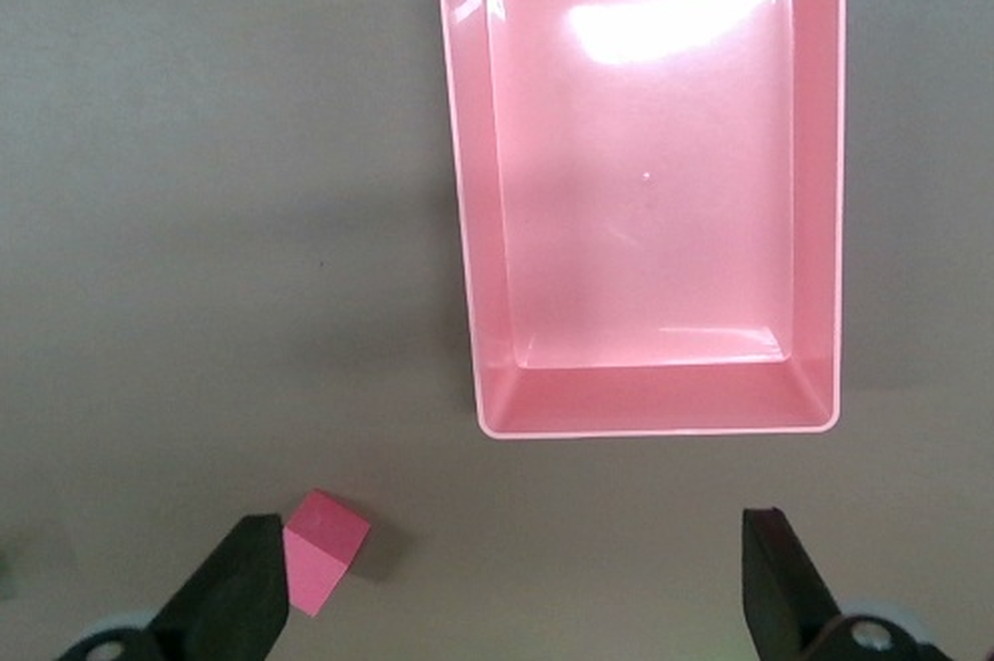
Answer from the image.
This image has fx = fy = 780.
To be level with the shallow pink plastic bin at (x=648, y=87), the gripper must still advance 42 centimetres.
To be in line with the shallow pink plastic bin, the fingertips should slide 8 centimetres to the right.
